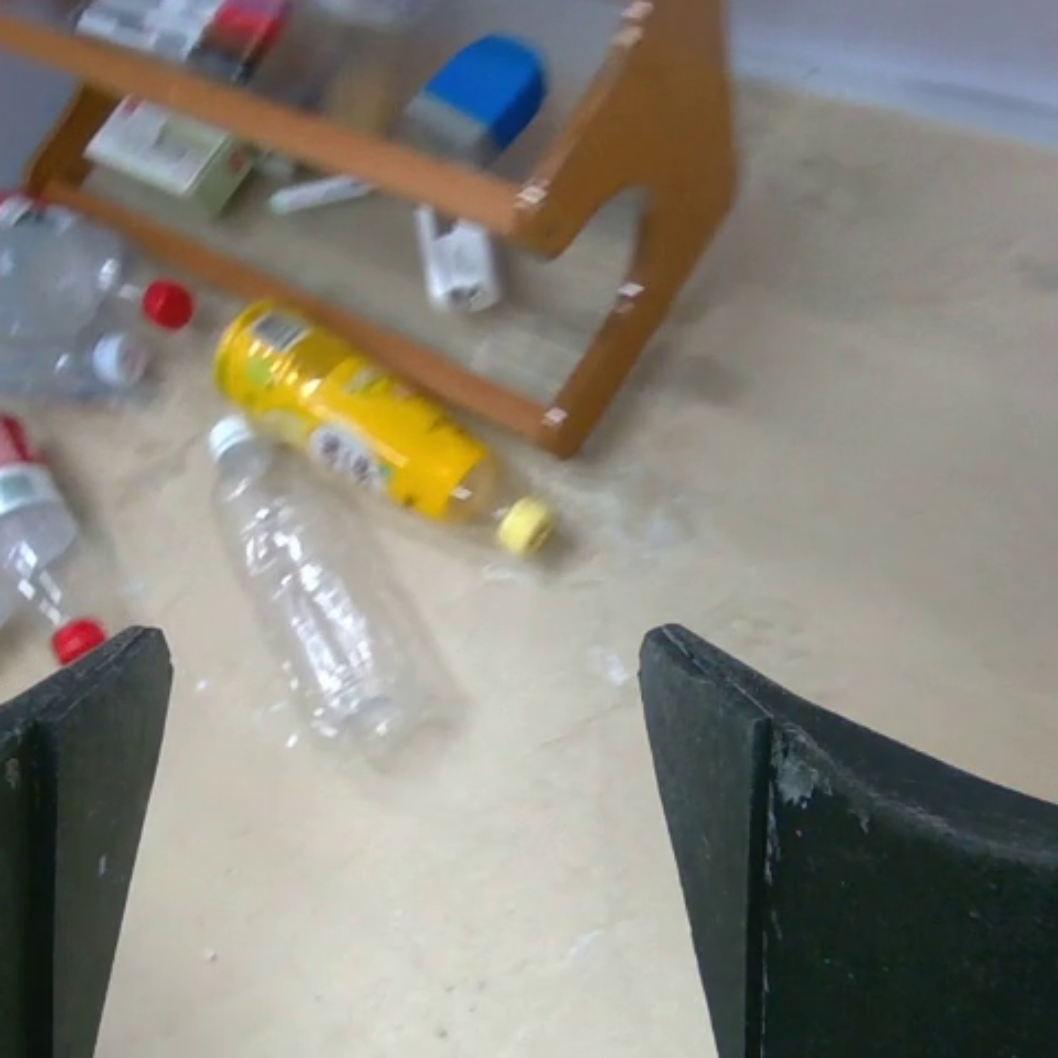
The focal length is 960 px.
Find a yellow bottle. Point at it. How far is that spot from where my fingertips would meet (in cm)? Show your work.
Where the fingertips would meet: at (402, 643), depth ≈ 15.0 cm
Yellow bottle: at (294, 373), depth ≈ 52.8 cm
Ahead = object depth - fingertip depth = 52.8 - 15.0 = 37.8 cm
Right of the fingertips ≈ -6.4 cm
Down from the fingertips ≈ -10.9 cm
Straight-line distance = √(ahead² + right² + down²) = √(37.8² + (-6.4)² + (-10.9)²) = 39.9 cm
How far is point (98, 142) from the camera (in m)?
0.669
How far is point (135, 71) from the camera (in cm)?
50.7
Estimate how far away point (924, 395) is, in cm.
46.9
